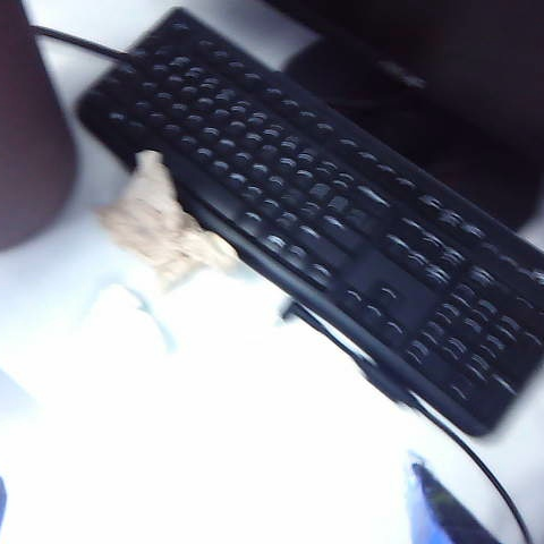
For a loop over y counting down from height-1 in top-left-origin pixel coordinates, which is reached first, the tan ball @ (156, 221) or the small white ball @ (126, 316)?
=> The small white ball.
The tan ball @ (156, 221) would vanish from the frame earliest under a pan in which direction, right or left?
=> Right.
